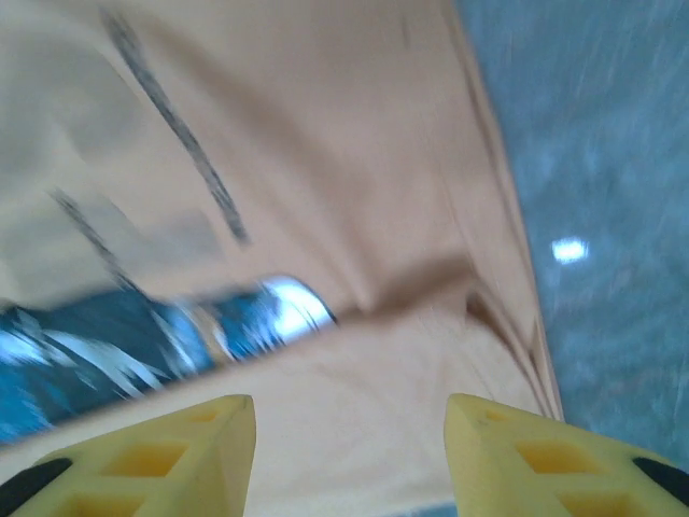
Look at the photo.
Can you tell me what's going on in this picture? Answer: Two yellow gripper fingers are open above a rumpled tan cloth with a shiny dark blue patch and dark marks on it, lying on a blue-grey surface.
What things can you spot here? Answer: Tan fabric, shiny dark blue patch, dark streaks, blue-grey surface, bright light reflection, yellow gripper fingers
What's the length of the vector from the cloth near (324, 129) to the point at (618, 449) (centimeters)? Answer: 11.6 cm
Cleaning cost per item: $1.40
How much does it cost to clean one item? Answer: Cleaning one item costs $1.40.
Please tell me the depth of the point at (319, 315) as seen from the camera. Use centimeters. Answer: 17.4 cm
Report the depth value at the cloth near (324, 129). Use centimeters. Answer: 14.1 cm
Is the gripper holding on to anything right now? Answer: No, its jaws are open and empty
